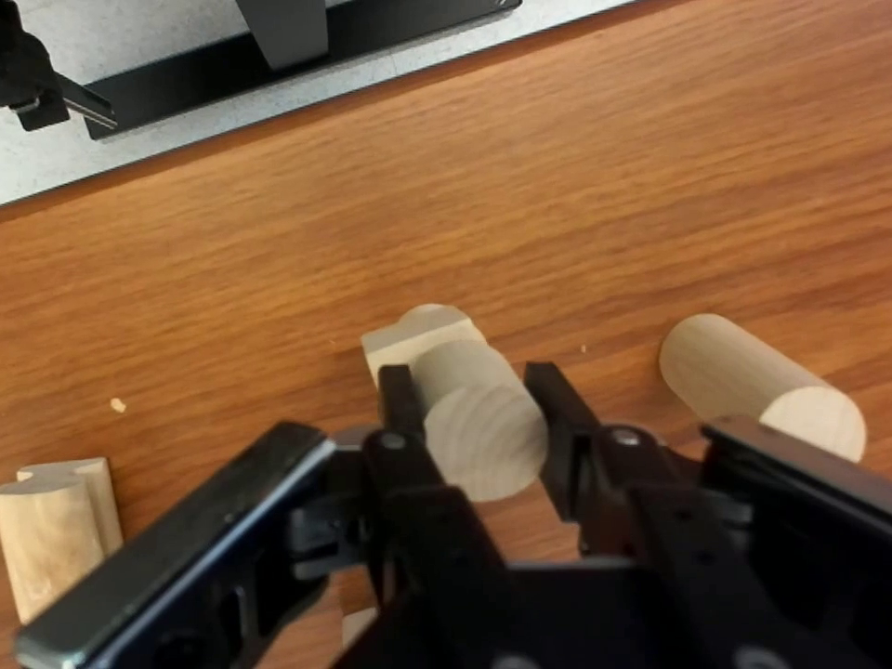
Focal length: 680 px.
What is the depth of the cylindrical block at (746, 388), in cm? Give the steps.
True span ≈ 7.0 cm
Opposite edges: (665, 338), (859, 458)
Span in the image = √((859 − 665)² + (458 − 338)²) = 228 px
Distance from the camera = focal length × true span ÷ span in the image = 680 × 7.0 ÷ 228 = 20.9 cm
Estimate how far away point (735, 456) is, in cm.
12.4
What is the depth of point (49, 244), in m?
0.241
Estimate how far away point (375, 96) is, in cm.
23.4
